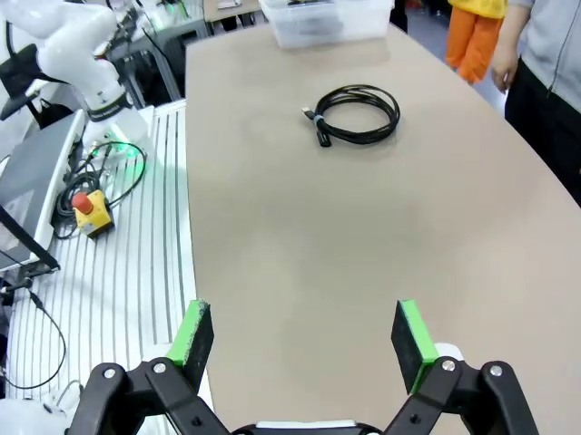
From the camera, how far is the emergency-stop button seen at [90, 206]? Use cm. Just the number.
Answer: 62.4
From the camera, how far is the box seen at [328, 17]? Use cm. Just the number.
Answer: 67.3
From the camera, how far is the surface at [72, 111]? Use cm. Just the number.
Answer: 171.9
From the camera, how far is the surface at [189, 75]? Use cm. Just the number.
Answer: 73.9
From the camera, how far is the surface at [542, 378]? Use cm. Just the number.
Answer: 27.0
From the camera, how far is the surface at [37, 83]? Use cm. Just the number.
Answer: 150.3
